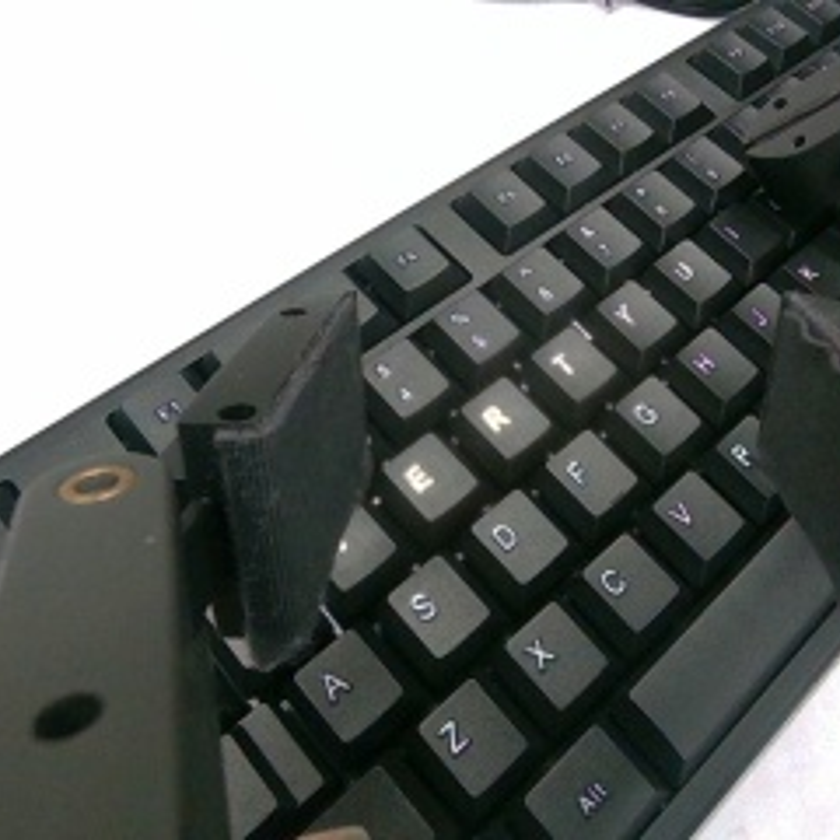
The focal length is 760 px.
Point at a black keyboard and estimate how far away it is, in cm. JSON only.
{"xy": [589, 628], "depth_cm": 13.3}
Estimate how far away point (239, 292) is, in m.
0.178
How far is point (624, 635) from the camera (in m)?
0.132
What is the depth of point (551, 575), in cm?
13.5
